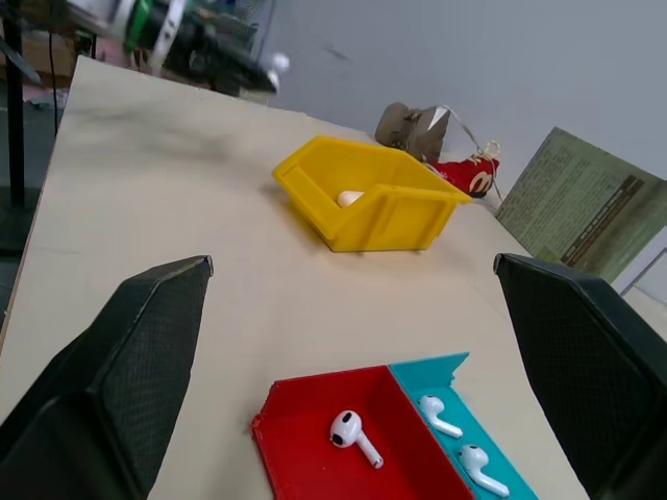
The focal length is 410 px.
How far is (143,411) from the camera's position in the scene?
64 mm

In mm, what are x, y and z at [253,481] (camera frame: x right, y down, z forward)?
(-35, 113, 193)

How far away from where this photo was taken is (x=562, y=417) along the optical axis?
73mm

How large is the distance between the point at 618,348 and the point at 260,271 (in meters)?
0.29

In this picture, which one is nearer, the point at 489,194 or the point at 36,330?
the point at 36,330

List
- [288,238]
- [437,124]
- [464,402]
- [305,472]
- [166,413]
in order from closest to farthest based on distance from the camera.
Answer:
1. [166,413]
2. [305,472]
3. [464,402]
4. [288,238]
5. [437,124]

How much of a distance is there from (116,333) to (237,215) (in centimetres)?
34.4

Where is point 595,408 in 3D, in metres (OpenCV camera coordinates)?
(0.043, 0.027, 0.065)

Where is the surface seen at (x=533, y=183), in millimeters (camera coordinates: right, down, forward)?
(358, -107, 706)

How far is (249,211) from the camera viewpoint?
0.41 meters

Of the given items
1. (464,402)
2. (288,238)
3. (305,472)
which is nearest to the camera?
(305,472)

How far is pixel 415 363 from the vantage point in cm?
25.5

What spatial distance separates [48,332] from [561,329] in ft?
0.80

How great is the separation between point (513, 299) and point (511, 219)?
2.289 feet

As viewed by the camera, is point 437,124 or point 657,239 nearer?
point 657,239

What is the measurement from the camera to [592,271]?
22.20 inches

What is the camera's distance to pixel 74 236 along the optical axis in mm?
288

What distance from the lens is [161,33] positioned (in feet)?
1.22

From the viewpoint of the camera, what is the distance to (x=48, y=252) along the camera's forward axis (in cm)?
26.6

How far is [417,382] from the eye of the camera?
269mm

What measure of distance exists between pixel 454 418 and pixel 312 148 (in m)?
0.30

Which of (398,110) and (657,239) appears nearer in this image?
(657,239)

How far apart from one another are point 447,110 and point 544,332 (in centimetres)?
80.1
